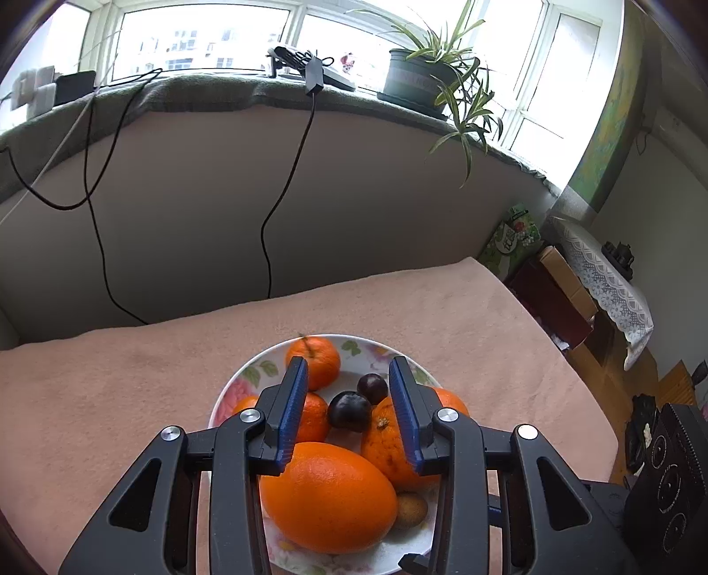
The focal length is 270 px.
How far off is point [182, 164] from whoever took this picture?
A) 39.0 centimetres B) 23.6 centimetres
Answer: B
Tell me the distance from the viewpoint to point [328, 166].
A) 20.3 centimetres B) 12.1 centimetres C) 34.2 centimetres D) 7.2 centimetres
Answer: C
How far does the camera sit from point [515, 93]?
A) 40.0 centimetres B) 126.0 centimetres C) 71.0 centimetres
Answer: B
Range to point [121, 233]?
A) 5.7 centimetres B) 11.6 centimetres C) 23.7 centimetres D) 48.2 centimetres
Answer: C
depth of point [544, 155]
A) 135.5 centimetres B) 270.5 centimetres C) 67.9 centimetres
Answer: A
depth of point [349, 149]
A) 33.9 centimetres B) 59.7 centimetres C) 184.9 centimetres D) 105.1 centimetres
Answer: A
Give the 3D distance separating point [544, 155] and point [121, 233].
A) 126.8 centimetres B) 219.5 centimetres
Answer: B
